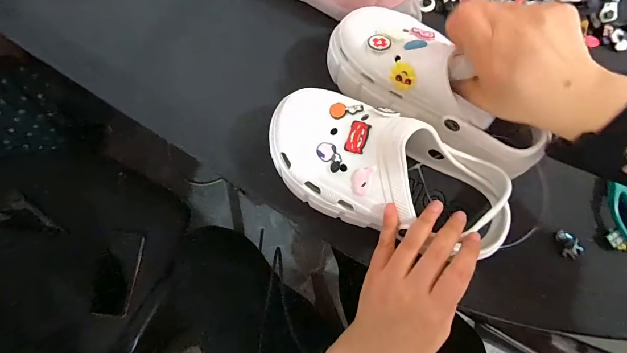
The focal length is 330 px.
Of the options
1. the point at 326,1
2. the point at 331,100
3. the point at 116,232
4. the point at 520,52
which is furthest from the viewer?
the point at 116,232

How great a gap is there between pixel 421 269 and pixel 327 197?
0.348 ft

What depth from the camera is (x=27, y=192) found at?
28.42 inches

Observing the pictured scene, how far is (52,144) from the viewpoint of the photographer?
701mm

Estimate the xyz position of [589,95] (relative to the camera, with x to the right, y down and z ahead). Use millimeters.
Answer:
(205, -60, 243)

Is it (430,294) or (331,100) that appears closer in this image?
(430,294)

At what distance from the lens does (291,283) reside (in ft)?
3.543

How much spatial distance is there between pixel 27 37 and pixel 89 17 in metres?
0.085

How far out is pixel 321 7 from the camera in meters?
0.410

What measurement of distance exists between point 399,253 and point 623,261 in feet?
0.943

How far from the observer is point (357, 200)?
0.308 m

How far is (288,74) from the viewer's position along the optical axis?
43.6 centimetres

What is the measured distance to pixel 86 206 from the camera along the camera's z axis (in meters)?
0.808

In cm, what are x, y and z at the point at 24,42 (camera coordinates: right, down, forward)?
(-37.6, -17.5, 42.6)

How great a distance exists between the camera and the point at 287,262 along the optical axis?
109.2 centimetres

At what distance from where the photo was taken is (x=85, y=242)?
80.3 centimetres

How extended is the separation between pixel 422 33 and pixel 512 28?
0.111 meters

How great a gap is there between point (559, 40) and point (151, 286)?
0.765 metres

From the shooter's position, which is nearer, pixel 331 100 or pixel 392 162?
pixel 392 162

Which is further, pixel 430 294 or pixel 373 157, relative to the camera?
pixel 373 157

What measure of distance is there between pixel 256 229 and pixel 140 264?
0.468 meters

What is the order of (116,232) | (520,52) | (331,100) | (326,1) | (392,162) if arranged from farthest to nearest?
1. (116,232)
2. (326,1)
3. (331,100)
4. (392,162)
5. (520,52)

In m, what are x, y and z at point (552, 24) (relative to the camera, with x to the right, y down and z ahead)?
(0.173, -0.110, 0.238)
